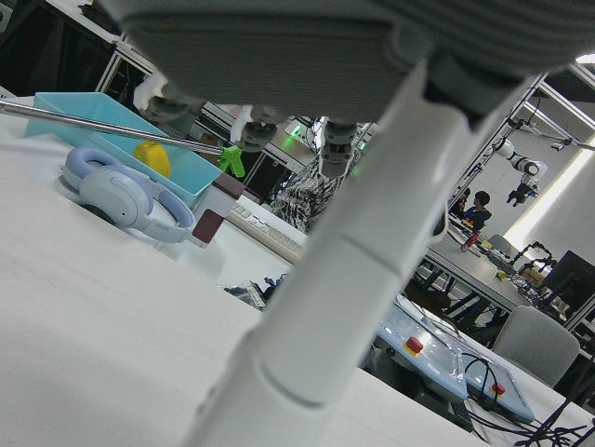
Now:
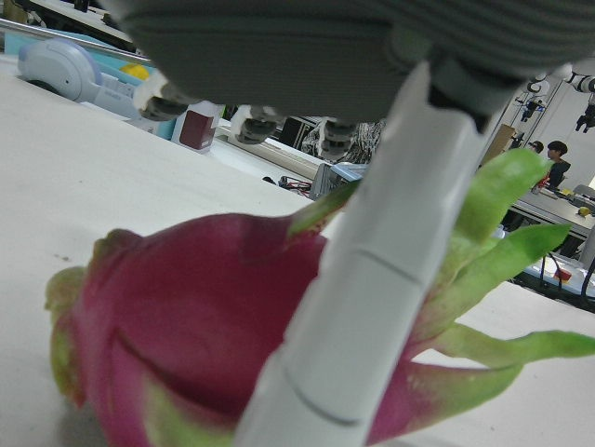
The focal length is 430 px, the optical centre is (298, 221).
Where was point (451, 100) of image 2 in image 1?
on the gripper
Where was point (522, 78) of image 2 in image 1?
on the gripper
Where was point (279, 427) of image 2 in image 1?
out of view
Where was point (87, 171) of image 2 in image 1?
[177, 369]
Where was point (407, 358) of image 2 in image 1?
out of view
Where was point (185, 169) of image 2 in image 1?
[237, 332]
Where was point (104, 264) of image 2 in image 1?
out of view
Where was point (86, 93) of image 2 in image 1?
[139, 224]
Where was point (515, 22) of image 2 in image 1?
on the gripper
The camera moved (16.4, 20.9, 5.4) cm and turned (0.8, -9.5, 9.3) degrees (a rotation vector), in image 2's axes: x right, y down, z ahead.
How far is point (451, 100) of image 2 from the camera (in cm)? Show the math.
In image 1: it moves with the camera, so can't triangulate
Depth ≈ 7.0 cm
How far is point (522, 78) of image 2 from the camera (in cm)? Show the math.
In image 1: it moves with the camera, so can't triangulate
Depth ≈ 7.0 cm
